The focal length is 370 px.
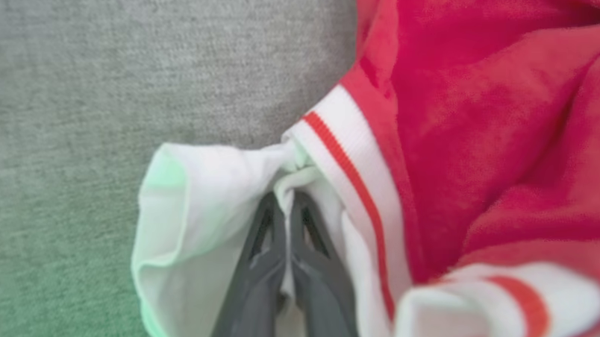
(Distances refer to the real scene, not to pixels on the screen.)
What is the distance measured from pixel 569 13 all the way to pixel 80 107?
0.165m

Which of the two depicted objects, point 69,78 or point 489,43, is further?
point 489,43

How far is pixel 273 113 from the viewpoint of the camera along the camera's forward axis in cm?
10.6

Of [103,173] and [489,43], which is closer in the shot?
[103,173]

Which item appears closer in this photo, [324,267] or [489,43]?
[324,267]

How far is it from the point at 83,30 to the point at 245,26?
4.2 centimetres

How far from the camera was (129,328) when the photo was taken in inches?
3.61

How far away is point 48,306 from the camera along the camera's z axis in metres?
0.085

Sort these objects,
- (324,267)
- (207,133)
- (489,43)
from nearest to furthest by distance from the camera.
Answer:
(324,267)
(207,133)
(489,43)

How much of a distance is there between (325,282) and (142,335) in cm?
5.5

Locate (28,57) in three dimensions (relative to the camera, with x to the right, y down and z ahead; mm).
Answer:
(-65, -27, 85)

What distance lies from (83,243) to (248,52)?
0.218 feet

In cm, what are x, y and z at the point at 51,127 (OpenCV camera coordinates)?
(-6.0, -1.0, 8.6)

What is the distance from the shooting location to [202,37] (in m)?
0.099

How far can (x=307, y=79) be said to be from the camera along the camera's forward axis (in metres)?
0.110

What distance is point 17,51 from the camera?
0.084 metres

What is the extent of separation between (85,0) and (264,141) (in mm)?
58

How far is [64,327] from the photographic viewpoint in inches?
3.40

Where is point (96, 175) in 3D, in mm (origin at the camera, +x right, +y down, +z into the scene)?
(-51, 2, 89)

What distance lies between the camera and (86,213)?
8.8cm

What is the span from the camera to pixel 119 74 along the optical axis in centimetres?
9.2

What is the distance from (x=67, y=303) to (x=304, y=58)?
91 mm

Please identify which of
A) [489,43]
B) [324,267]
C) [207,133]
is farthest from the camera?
[489,43]
